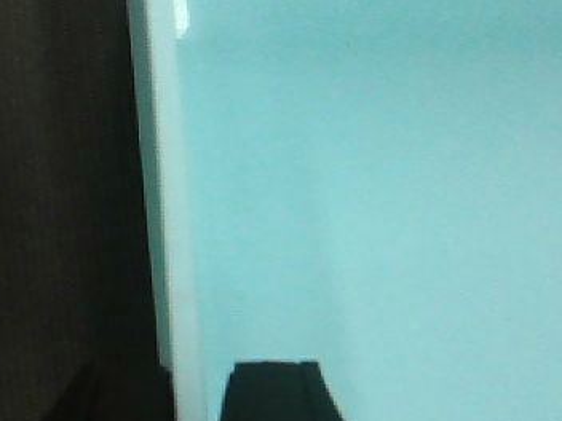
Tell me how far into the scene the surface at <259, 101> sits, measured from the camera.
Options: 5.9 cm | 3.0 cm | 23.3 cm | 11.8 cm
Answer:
23.3 cm
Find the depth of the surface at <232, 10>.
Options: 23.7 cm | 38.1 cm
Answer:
23.7 cm
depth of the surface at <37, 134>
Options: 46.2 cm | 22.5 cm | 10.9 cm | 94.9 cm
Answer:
22.5 cm
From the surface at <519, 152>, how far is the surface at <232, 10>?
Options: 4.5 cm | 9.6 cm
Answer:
9.6 cm
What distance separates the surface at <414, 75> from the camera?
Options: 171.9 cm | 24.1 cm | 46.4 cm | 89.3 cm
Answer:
24.1 cm
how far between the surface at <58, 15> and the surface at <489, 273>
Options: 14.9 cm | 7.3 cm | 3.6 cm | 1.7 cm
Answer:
14.9 cm
